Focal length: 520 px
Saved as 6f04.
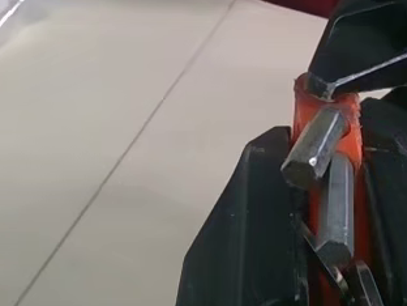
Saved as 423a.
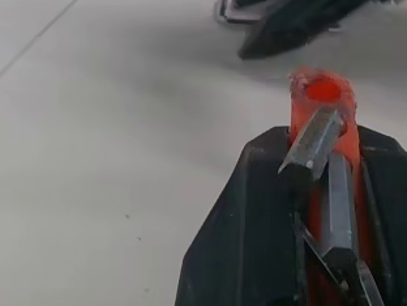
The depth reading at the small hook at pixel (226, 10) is 28 cm.
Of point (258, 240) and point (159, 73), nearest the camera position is point (258, 240).
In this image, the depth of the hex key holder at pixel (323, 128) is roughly 7 cm.
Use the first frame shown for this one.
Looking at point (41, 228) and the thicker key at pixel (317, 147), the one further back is point (41, 228).
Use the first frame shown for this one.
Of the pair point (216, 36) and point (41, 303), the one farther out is point (216, 36).
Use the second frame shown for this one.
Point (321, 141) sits 7 cm from the camera.
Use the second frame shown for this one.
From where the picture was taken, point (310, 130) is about 7 cm away.
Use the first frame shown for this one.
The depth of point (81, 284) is 26 cm.
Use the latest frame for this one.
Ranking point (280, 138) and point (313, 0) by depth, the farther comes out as point (313, 0).
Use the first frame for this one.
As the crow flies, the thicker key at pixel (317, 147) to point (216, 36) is 48 cm.
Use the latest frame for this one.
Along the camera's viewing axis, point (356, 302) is 6 cm out.
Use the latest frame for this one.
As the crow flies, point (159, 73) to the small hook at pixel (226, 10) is 6 cm.
